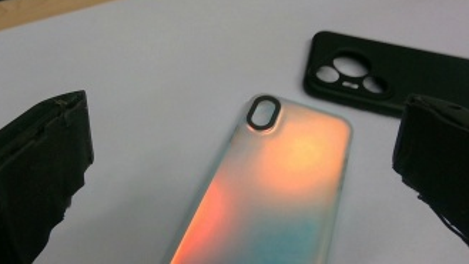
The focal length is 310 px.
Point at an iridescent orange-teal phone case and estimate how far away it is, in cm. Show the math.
Location: (275, 193)
Opposite edges: (212, 177), (335, 208)
Size in pixels = √((335 - 212)² + (208 - 177)²) = 127 px
Real size ≈ 7.6 cm
Depth = focal length × real size / size in pixels = 310 × 7.6 / 127 = 18.6 cm
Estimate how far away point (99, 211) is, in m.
0.185
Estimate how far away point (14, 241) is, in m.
0.061
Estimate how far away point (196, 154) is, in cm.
21.0
